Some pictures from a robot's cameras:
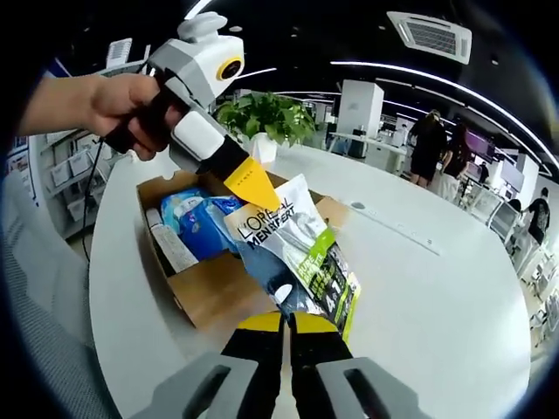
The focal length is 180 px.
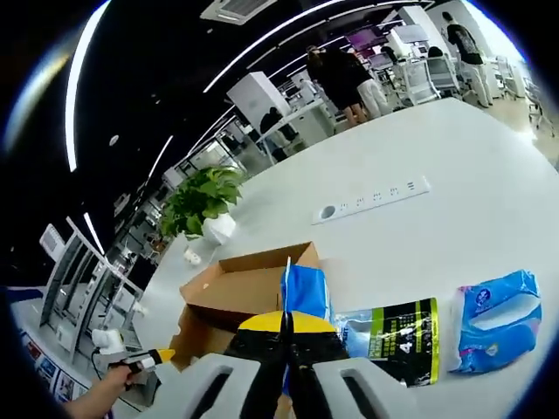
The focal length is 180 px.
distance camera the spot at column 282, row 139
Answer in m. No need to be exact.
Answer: 4.18
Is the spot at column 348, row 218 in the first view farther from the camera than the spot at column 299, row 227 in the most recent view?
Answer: No
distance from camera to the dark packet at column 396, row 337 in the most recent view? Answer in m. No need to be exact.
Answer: 0.17
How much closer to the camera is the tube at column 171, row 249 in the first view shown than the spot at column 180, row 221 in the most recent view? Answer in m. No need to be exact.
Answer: 0.43
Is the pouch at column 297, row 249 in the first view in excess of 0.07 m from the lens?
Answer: Yes
